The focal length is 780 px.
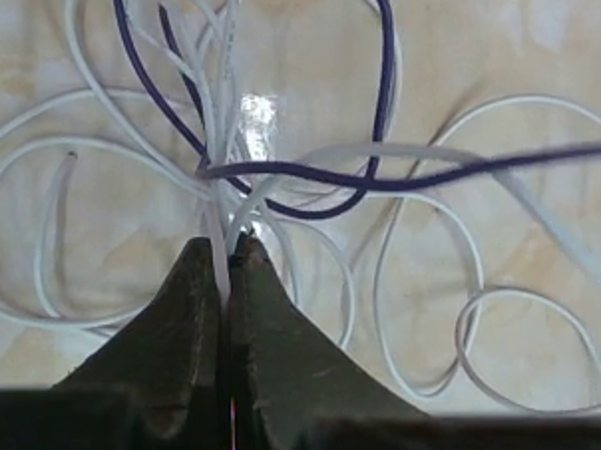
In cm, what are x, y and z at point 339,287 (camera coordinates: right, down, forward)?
(1.0, 1.6, 20.6)

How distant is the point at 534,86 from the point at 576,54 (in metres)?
0.017

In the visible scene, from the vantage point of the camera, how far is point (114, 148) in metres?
0.174

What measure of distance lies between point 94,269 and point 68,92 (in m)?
0.041

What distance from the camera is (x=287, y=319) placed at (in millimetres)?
106

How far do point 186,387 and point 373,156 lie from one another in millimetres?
129

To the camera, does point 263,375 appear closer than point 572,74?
Yes

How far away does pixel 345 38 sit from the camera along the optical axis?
194 millimetres

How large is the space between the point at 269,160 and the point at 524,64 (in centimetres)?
8.0

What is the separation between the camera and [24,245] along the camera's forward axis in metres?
0.169

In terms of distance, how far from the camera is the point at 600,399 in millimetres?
252

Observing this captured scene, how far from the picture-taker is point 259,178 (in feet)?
0.625

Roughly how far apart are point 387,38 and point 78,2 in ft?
0.259

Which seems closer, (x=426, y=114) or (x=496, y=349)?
(x=426, y=114)

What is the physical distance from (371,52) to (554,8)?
60 mm

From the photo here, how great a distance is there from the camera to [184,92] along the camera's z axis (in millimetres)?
179

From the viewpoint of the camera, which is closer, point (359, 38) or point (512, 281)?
point (359, 38)

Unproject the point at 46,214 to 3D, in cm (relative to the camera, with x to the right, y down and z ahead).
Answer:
(-5.7, -0.2, 17.0)

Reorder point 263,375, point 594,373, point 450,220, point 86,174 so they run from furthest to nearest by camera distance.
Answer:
point 594,373 → point 450,220 → point 86,174 → point 263,375

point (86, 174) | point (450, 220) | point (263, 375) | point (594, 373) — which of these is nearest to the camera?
point (263, 375)

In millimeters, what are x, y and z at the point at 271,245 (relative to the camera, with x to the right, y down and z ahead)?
(-8, 5, 195)

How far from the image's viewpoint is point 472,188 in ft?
0.716

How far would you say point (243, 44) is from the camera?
183mm
